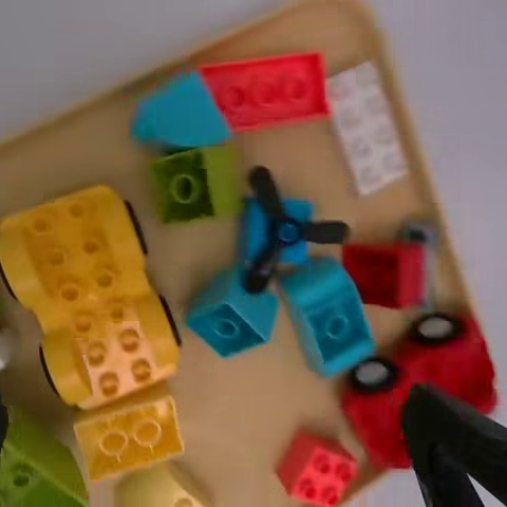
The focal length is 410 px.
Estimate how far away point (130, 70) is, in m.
0.199
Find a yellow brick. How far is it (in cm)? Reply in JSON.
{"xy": [129, 442], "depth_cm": 19.9}
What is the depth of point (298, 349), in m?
0.241
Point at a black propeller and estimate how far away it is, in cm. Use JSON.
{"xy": [274, 236], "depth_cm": 20.1}
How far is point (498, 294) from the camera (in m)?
0.272
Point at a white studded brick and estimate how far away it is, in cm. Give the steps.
Position in the image: (369, 127)
Edge pixels: (346, 71), (384, 186)
Apparent size = √((384 - 346)² + (186 - 71)²) = 121 px
Real size ≈ 6.6 cm
Distance = focal length · real size / apparent size = 410 · 6.6 / 121 = 22.4 cm
